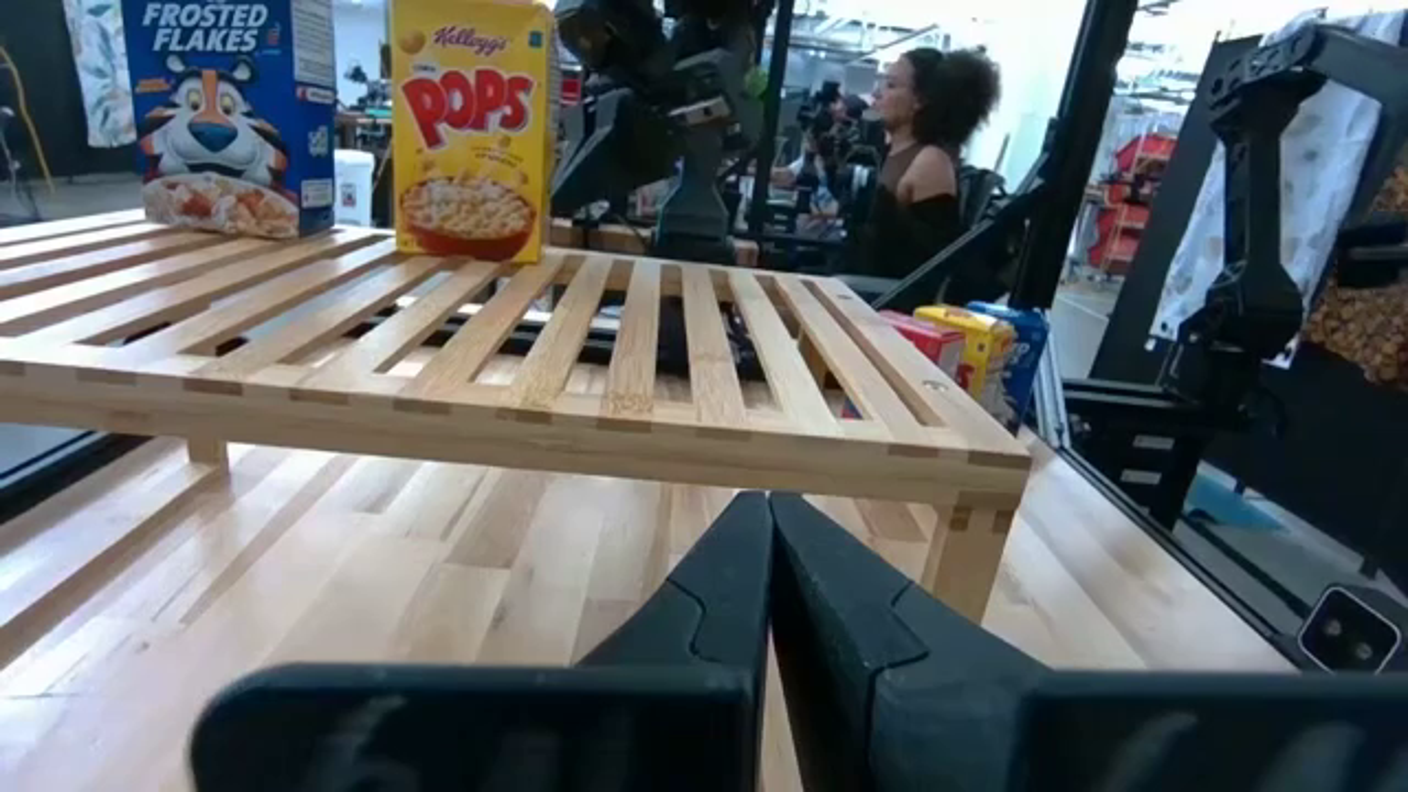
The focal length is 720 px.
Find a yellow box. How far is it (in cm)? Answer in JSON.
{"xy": [471, 51], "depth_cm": 32.5}
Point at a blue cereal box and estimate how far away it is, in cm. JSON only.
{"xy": [232, 69], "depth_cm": 32.5}
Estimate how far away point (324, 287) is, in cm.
28.2
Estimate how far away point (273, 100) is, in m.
0.330
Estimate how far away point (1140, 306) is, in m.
3.435
